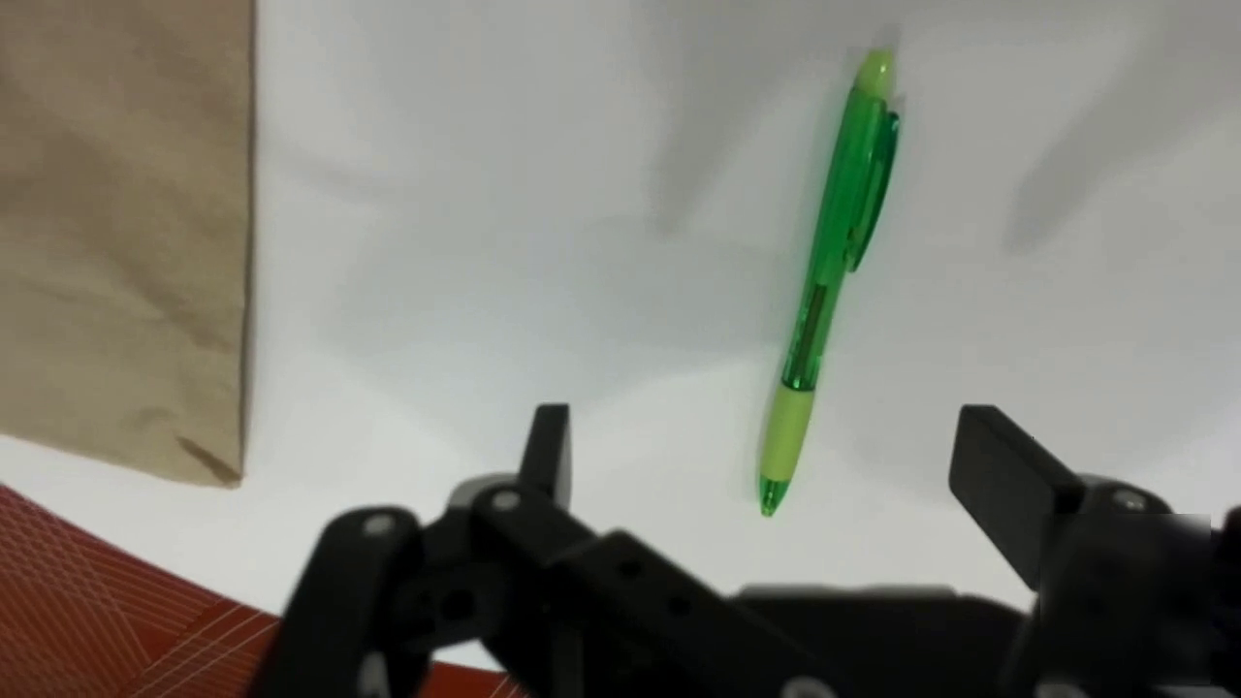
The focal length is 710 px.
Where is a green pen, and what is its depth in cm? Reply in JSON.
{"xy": [833, 234], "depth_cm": 19.6}
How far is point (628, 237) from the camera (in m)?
0.21
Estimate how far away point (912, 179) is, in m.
0.19
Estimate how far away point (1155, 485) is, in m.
0.23
